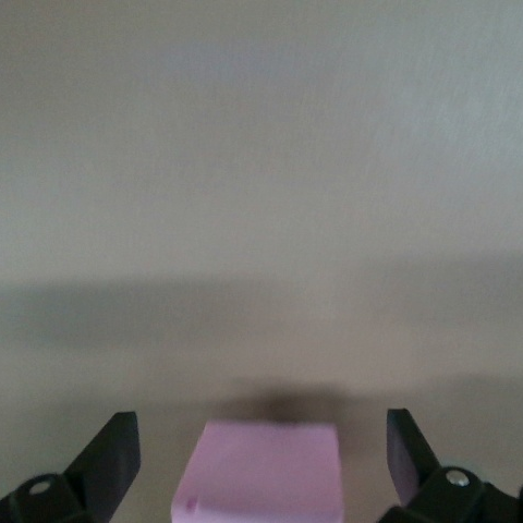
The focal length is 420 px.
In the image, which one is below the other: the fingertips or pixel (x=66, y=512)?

pixel (x=66, y=512)

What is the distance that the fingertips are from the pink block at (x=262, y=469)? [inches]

approx 0.9 inches

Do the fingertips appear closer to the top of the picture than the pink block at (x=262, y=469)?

yes

